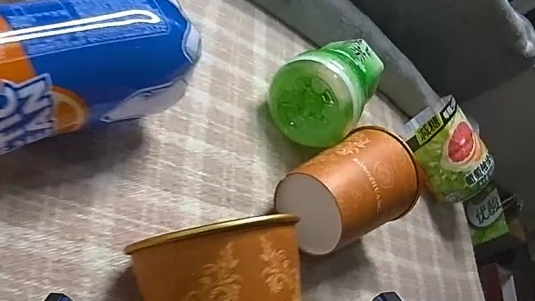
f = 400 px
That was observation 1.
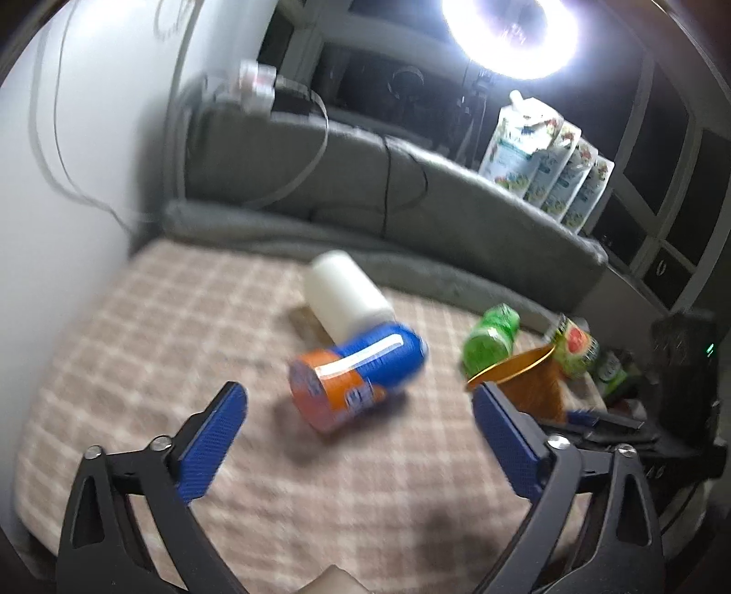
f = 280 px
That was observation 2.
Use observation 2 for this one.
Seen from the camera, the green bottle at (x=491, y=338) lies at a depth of 30.2 centimetres.
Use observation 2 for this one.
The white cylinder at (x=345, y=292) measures 6.8 centimetres across.
